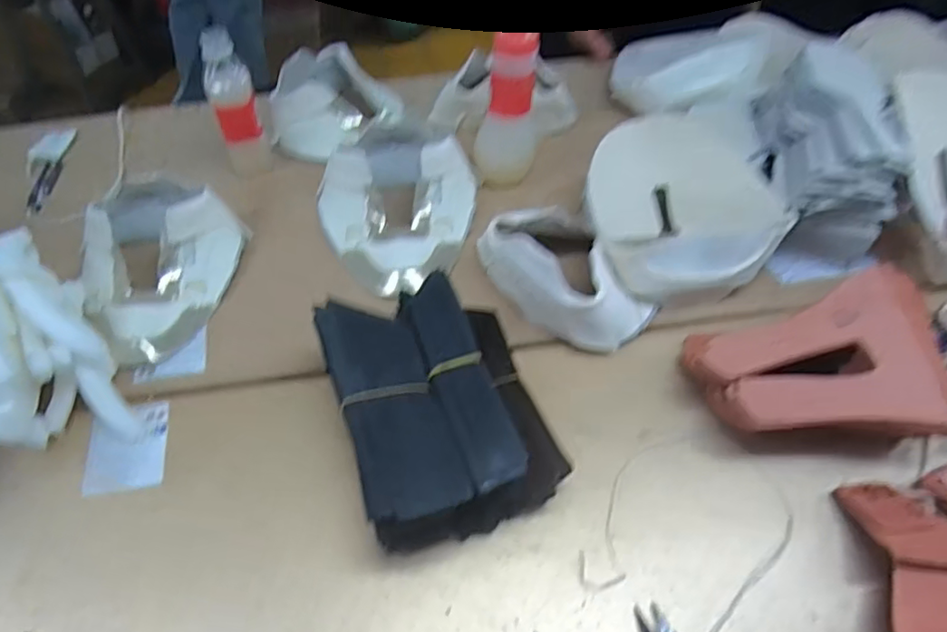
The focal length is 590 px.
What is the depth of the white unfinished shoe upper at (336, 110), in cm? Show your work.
Edge pixels: (278, 147), (387, 86)
Actual size ≈ 16.8 cm
Size in the image = √((387 - 278)² + (147 - 86)²) = 125 px
Distance = focal length · actual size / size in the image = 590 · 16.8 / 125 = 79.3 cm
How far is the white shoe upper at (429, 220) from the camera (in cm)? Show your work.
Edge pixels: (395, 123), (395, 298)
Actual size ≈ 19.9 cm
Size in the image = 298 - 123 = 175 px
Distance = focal length · actual size / size in the image = 590 · 19.9 / 175 = 67.1 cm
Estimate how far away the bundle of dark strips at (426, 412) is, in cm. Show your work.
Edge pixels: (427, 277), (497, 527)
Actual size ≈ 22.2 cm
Size in the image = √((497 - 427)² + (527 - 277)²) = 260 px
Distance = focal length · actual size / size in the image = 590 · 22.2 / 260 = 50.4 cm
